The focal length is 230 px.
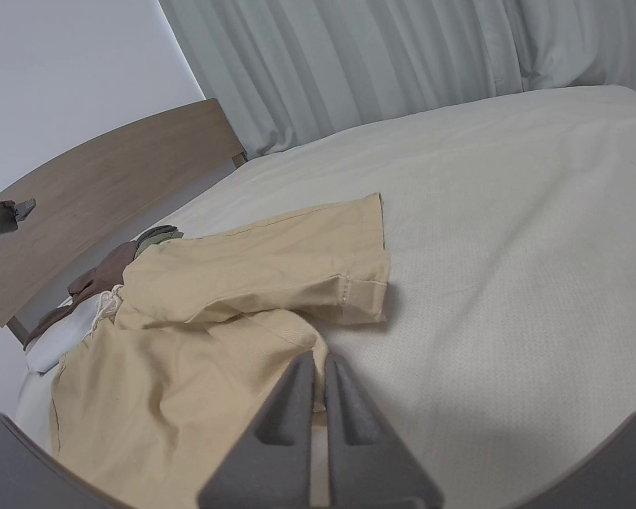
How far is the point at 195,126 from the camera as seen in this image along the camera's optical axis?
1081 millimetres

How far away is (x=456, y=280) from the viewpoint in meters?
0.14

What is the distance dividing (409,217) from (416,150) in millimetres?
259

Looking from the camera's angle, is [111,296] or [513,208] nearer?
[513,208]

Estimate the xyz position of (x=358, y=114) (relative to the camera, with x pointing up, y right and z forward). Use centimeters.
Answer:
(66.5, 19.6, 99.2)

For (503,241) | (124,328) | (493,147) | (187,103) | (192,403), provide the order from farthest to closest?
(187,103) > (493,147) > (124,328) > (503,241) > (192,403)

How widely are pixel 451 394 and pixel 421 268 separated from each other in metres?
0.09

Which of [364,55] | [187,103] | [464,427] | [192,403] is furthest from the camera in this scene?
[187,103]

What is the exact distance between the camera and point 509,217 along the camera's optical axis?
0.17 metres

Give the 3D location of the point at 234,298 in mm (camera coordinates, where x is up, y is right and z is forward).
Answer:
(-27, -50, 136)

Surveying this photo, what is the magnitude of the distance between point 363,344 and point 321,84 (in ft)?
3.80

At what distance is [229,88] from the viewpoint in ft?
3.51

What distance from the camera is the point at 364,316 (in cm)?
12.4

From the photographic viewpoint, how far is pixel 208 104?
1130 millimetres

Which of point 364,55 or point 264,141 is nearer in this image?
point 364,55

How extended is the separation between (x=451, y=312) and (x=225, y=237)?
0.32 meters

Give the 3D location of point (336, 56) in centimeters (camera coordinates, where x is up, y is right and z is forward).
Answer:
(88.5, 8.7, 83.3)

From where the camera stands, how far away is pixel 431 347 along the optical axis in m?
0.12

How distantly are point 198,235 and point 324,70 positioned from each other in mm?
941

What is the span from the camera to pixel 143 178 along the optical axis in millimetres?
880

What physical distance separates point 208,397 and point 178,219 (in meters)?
0.76

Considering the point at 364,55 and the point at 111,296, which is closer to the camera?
the point at 111,296

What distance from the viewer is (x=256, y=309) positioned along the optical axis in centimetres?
13.6
